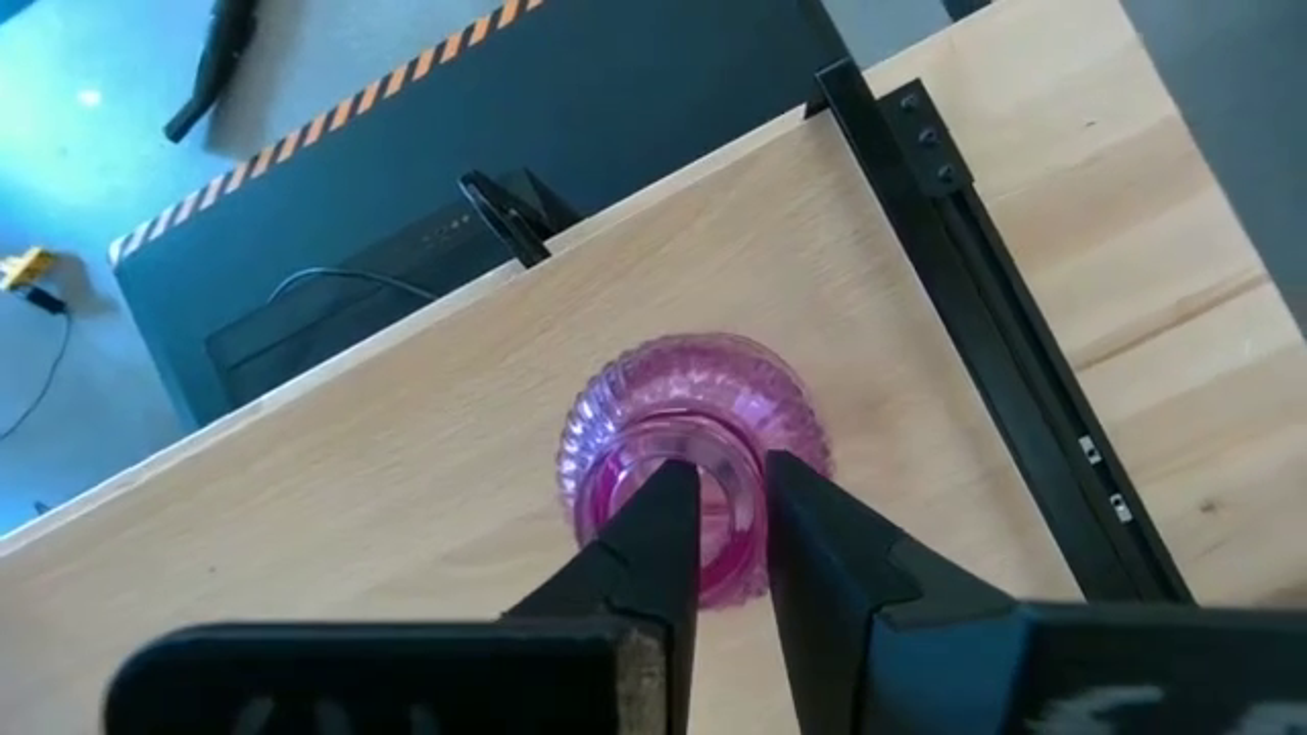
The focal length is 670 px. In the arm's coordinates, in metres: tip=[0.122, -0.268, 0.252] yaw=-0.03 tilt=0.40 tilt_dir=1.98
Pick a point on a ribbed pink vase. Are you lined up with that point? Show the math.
Ribbed pink vase: pixel (697, 399)
Going straight down, the gripper lands at: (761, 424)
Offset right in the picture: about -0.006 m
Offset up in the picture: about 0.014 m
Picture right, in the arm's axes = (cos(yaw), sin(yaw)) = (cos(-0.03), sin(-0.03)) = (1.000, -0.030)
Picture up, in the arm's axes = (-sin(yaw), cos(yaw)) = (0.030, 1.000)
Move = offset right * picture right + offset up * picture up = -0.006 * (1.000, -0.030) + 0.014 * (0.030, 1.000) = (-0.006, 0.014) m
Target = tip + move = (0.122, -0.268) + (-0.006, 0.014) = (0.116, -0.254) m
Distance to move = sqrt((-0.006)^2 + 0.014^2) = 0.015 m
Lined up (within 0.02 m)? 0.015 < 0.02, so yes
